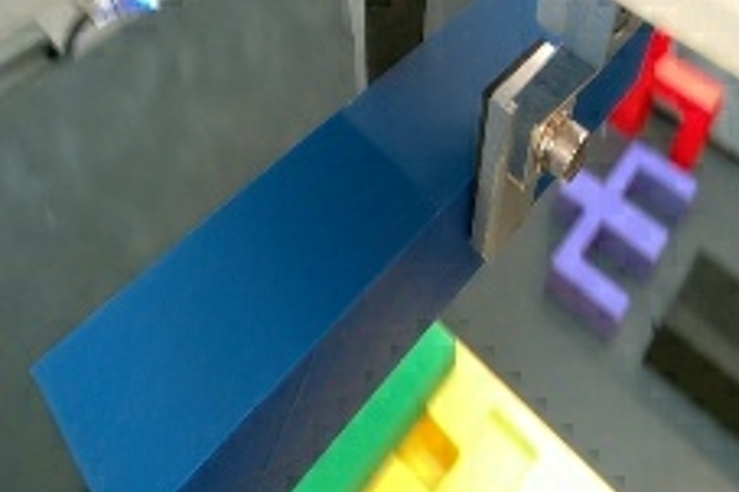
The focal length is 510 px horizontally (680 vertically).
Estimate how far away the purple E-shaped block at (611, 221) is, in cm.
45.7
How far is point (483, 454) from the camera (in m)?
0.349
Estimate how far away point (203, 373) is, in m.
0.112
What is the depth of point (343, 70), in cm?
50.0
